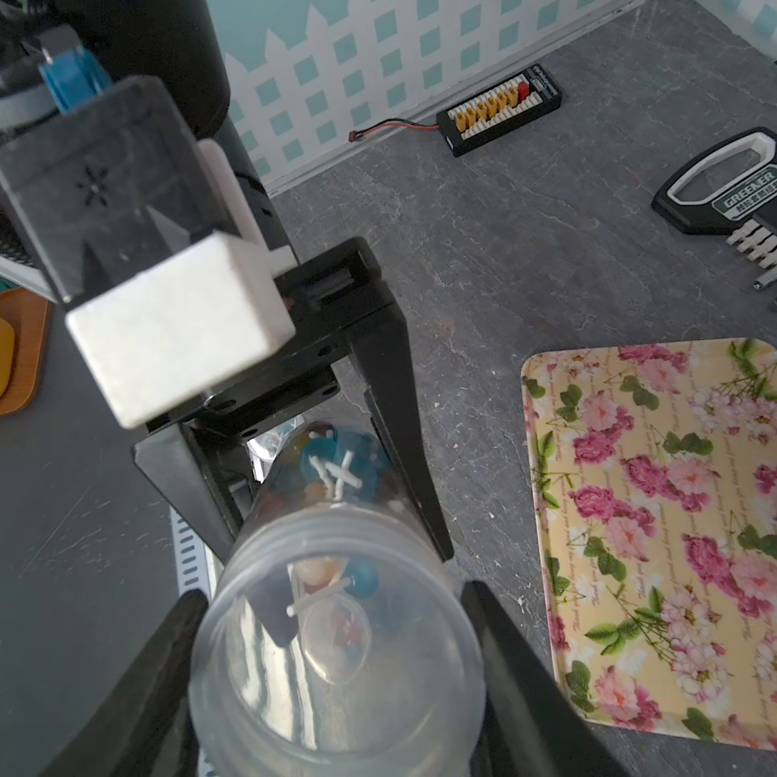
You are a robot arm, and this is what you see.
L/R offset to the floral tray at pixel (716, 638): right 311 millimeters
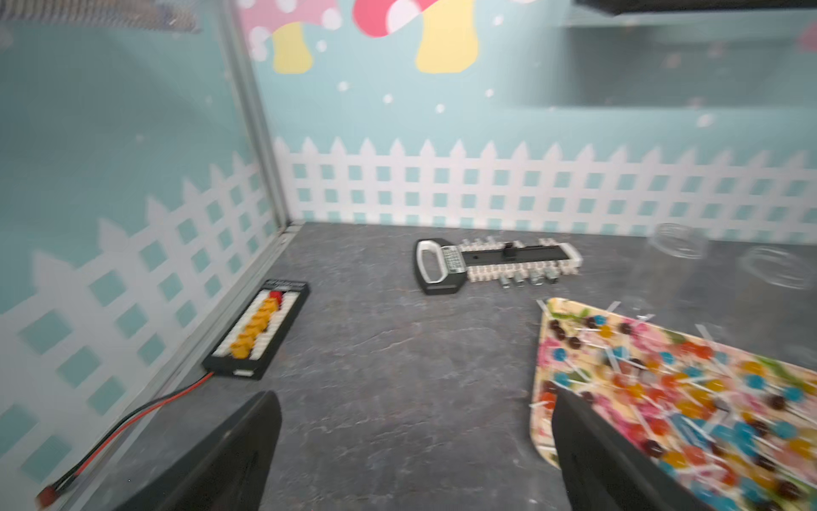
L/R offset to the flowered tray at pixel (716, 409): right 307 millimeters
